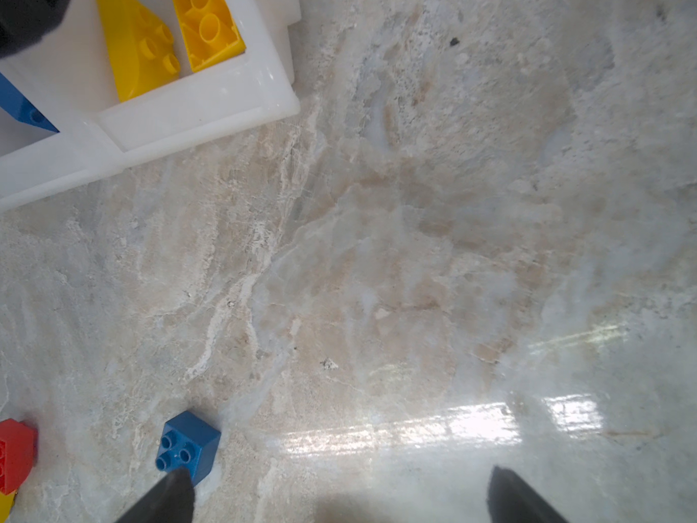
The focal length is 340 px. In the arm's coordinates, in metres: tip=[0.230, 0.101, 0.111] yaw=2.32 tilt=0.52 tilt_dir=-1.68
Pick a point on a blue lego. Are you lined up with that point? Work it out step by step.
Blue lego: at (188, 444)
Spot straight below the gripper: (401, 376)
Offset right in the picture: about -0.132 m
Offset up in the picture: about -0.049 m
Picture right, in the arm's axes = (cos(yaw), sin(yaw)) = (cos(2.32), sin(2.32)) = (-0.681, 0.732)
Picture up, in the arm's axes = (-sin(yaw), cos(yaw)) = (-0.732, -0.681)
Move = offset right * picture right + offset up * picture up = -0.132 * (-0.681, 0.732) + (-0.049) * (-0.732, -0.681) = (0.126, -0.063) m
New position = tip + move = (0.230, 0.101) + (0.126, -0.063) = (0.356, 0.038) m
Length of the move = sqrt(0.126^2 + (-0.063)^2) = 0.141 m
Lined up (within 0.02 m)? 0.141 >= 0.02, so no
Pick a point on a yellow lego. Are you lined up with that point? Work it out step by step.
Yellow lego: at (137, 33)
Spot straight below the gripper: (401, 376)
Offset right in the picture: about -0.138 m
Offset up in the picture: about 0.173 m
Picture right, in the arm's axes = (cos(yaw), sin(yaw)) = (cos(2.32), sin(2.32)) = (-0.681, 0.732)
Picture up, in the arm's axes = (-sin(yaw), cos(yaw)) = (-0.732, -0.681)
Move = offset right * picture right + offset up * picture up = -0.138 * (-0.681, 0.732) + 0.173 * (-0.732, -0.681) = (-0.033, -0.219) m
New position = tip + move = (0.230, 0.101) + (-0.033, -0.219) = (0.197, -0.118) m
Length of the move = sqrt((-0.033)^2 + (-0.219)^2) = 0.221 m
Lined up (within 0.02 m)? 0.221 >= 0.02, so no
